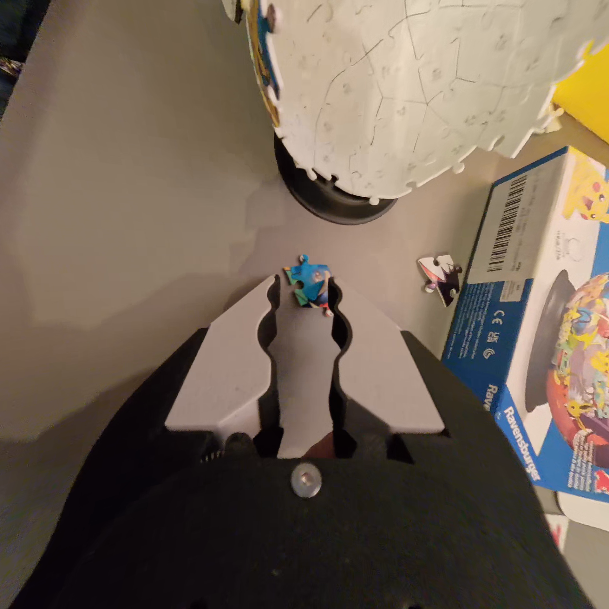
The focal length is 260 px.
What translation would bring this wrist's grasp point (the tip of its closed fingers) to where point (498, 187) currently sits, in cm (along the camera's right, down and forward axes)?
(14.0, -7.0, 3.3)

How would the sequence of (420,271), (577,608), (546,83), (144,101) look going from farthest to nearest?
(420,271) → (144,101) → (546,83) → (577,608)

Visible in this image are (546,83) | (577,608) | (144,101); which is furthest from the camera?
(144,101)

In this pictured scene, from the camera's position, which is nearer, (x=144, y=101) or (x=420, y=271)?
(x=144, y=101)

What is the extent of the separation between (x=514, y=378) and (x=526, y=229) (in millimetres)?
90

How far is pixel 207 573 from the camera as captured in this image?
0.04 m

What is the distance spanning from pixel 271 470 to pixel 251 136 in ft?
0.55

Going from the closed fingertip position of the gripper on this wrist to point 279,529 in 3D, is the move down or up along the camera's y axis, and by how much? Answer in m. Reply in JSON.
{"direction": "down", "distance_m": 0.053}

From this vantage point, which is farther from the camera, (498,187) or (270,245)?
(498,187)

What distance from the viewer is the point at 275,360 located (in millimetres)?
156

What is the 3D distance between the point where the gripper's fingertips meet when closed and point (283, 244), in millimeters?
26

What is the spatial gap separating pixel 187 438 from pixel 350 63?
191 millimetres

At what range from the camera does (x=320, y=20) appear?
0.12 m

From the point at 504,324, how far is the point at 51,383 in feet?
0.81

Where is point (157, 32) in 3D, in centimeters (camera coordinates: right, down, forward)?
(-7.9, -14.6, 13.7)

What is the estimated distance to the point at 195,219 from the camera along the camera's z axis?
0.472ft

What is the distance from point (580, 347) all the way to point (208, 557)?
20.8 centimetres

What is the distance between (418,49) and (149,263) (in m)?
0.18

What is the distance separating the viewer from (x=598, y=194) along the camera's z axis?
15.2 centimetres

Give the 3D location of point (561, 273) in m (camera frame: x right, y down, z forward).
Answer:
(0.147, -0.018, 0.146)

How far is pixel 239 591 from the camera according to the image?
3.7 cm

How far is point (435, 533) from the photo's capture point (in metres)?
0.04

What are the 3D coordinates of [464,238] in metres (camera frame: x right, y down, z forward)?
(0.118, -0.049, 0.188)

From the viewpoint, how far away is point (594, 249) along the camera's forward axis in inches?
5.95

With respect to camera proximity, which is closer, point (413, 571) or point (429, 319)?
point (413, 571)

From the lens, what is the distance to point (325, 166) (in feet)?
0.49

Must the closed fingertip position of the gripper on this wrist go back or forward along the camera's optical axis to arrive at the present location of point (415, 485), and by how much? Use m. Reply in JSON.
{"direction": "back", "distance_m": 0.104}
